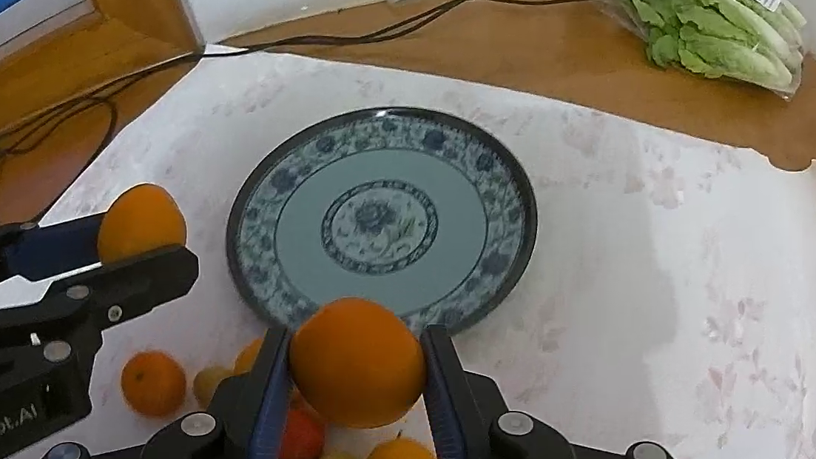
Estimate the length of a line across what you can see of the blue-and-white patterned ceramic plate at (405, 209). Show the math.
Actual span ≈ 17.5 cm
Opposite edges: (231, 212), (535, 225)
Span in pixels = sqrt((535 - 231)^2 + (225 - 212)^2) = 304 px
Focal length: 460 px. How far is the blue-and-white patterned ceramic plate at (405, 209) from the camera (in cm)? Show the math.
Depth = focal length * actual span / span in pixels = 460 * 17.5 / 304 = 26.5 cm
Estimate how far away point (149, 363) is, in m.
0.203
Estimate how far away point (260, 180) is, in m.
0.287
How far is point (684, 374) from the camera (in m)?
0.175
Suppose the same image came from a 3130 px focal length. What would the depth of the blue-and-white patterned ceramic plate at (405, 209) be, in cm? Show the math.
Depth = focal length * actual span / span in pixels = 3130 * 17.5 / 304 = 180.2 cm
